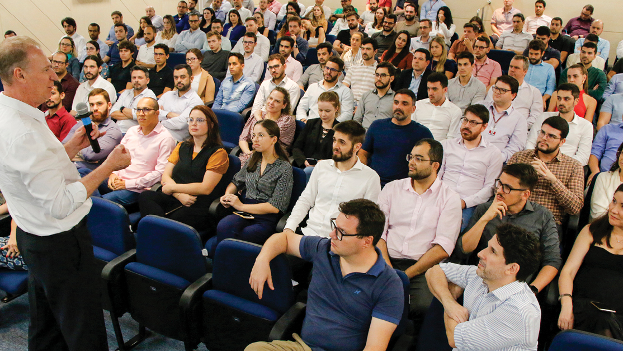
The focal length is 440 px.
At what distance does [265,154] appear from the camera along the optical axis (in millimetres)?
3045

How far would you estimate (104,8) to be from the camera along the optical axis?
8873 millimetres

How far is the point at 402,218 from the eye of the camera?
2.61m

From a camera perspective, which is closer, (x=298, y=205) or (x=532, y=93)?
(x=298, y=205)

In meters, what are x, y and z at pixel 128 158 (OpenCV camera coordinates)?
(-0.71, -0.07, 1.72)

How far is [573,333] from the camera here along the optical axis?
1591 mm

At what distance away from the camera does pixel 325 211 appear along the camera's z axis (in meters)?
2.78

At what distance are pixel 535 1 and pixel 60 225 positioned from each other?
8.39 meters

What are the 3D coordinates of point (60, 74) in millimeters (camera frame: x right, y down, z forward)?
(-2981, -1201, 5230)

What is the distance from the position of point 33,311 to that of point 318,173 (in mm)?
1655

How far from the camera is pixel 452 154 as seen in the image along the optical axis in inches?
126

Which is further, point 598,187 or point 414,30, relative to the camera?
point 414,30

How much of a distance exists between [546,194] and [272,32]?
6623 millimetres

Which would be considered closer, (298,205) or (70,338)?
(70,338)

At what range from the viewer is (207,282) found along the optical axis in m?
2.17

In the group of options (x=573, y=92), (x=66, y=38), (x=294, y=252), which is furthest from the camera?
(x=66, y=38)

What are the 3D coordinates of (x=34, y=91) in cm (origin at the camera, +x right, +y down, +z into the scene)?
(-100, -30, 159)

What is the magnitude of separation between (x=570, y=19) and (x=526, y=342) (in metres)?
7.71

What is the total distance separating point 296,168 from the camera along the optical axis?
306cm

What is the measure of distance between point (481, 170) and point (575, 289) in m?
1.04

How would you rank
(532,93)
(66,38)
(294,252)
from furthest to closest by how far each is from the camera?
(66,38) → (532,93) → (294,252)

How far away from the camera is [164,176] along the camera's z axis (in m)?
3.30

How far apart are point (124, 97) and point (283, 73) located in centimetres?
172
